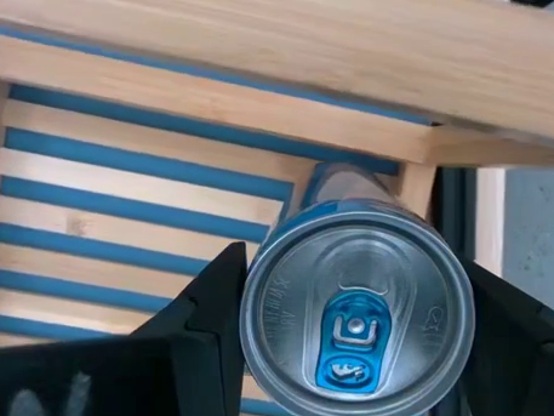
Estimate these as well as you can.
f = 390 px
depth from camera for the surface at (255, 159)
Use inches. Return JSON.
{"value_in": 9.0}
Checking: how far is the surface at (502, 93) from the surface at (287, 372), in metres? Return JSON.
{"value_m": 0.069}
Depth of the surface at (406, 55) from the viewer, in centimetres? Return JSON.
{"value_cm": 6.0}
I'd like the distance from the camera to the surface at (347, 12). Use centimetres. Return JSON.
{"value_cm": 6.0}
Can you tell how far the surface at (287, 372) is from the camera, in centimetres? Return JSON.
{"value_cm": 8.5}
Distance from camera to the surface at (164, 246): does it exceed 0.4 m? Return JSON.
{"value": false}
